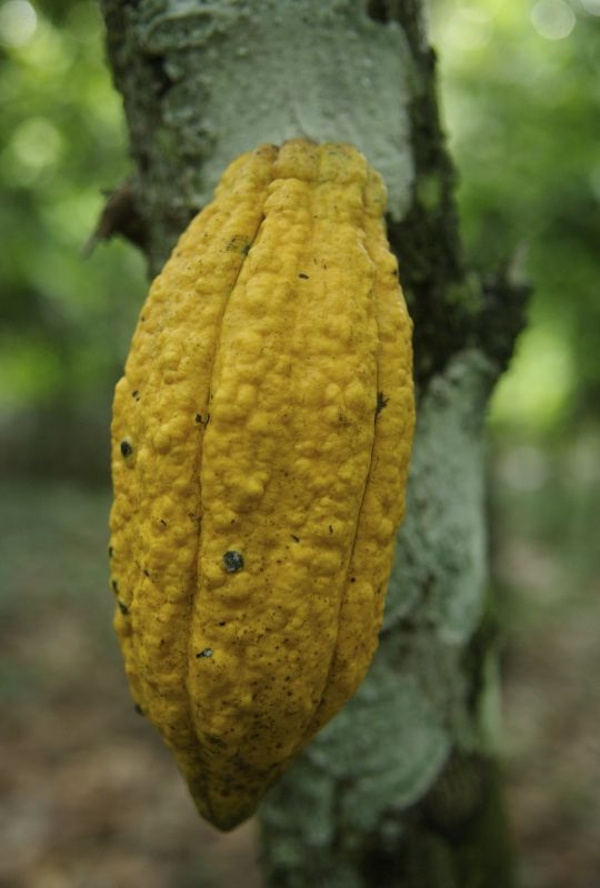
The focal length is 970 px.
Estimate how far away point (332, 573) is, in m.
0.269
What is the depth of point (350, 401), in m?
0.267
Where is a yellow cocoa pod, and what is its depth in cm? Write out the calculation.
Position in the image: (260, 467)
Opposite edges: (221, 828), (299, 140)
Size in the image = sqrt((299 - 221)^2 + (828 - 140)^2) = 692 px
Real size: about 19.5 cm
Distance = focal length * real size / size in the image = 970 * 19.5 / 692 = 27.3 cm
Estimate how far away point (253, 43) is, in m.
0.319
